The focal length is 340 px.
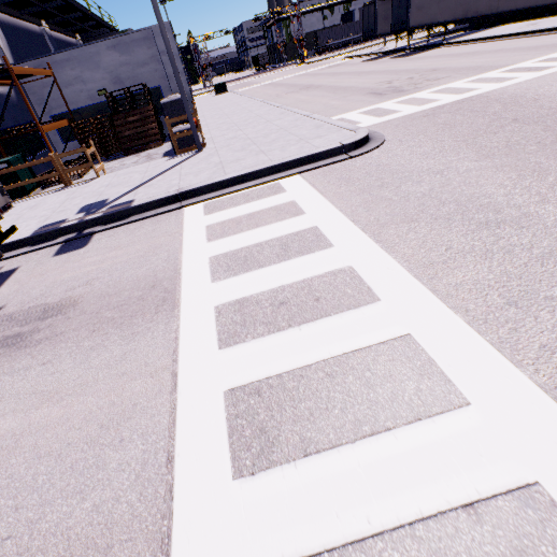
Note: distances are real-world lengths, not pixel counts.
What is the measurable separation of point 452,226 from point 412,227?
19.7 inches

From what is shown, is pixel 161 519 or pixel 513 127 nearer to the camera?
pixel 161 519

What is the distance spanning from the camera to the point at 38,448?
10.3 ft

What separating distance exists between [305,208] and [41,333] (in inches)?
188

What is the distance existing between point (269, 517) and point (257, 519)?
0.27 ft

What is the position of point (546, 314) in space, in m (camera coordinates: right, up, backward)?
(2.43, -0.31, -3.34)

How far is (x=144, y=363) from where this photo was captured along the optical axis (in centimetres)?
382

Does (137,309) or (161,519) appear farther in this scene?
(137,309)

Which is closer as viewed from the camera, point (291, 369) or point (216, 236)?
point (291, 369)

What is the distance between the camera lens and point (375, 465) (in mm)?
2534

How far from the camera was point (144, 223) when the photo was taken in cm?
771

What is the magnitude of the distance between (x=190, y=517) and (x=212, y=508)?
0.16 metres

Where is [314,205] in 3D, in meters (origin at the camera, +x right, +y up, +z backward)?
(0.65, 1.39, -6.48)

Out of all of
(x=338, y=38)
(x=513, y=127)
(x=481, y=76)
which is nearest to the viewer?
(x=513, y=127)

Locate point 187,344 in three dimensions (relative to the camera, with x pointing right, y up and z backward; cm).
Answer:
(-106, -75, -395)

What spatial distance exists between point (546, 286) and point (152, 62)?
1961 cm

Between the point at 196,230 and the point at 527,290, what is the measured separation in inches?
207

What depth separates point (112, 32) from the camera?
3041cm

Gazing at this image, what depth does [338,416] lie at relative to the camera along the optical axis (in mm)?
2881

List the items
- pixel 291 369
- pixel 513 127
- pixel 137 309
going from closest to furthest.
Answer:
pixel 291 369 → pixel 137 309 → pixel 513 127

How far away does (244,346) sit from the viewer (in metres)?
3.74

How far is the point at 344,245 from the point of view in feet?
16.6

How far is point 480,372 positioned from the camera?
2.98m
